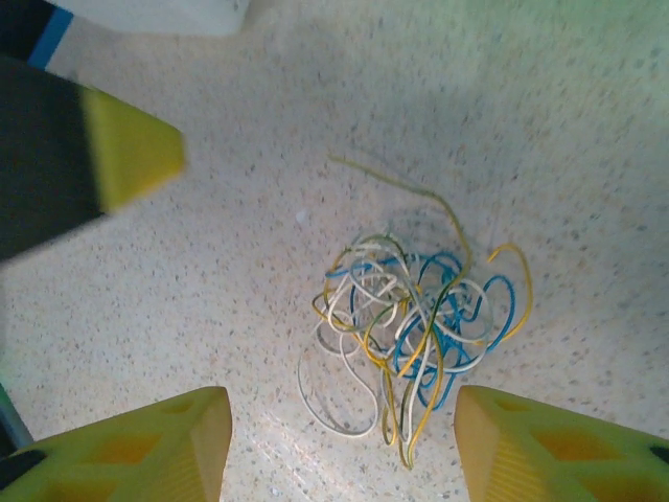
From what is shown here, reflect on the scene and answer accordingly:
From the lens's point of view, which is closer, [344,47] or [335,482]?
[335,482]

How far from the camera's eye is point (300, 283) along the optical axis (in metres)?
0.272

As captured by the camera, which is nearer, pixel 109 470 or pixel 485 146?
pixel 109 470

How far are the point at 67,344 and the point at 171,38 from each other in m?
0.307

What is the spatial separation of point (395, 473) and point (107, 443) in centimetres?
18.4

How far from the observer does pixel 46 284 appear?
0.397 metres

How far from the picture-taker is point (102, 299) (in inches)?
13.98

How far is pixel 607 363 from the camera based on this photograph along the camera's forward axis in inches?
7.47

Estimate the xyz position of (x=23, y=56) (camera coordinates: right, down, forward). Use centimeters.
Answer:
(-42.1, -26.7, 54.6)

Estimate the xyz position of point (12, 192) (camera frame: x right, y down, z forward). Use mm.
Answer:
(-81, -16, 101)

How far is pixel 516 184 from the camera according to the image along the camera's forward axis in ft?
0.744

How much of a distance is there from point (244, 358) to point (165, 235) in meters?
0.132

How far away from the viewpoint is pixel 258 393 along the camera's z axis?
0.266 meters

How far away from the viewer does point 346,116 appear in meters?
0.288

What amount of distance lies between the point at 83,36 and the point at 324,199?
0.419 meters

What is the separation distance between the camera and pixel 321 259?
0.884 ft

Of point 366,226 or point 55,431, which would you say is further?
point 55,431

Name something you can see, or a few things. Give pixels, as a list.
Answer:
- cables [418, 325]
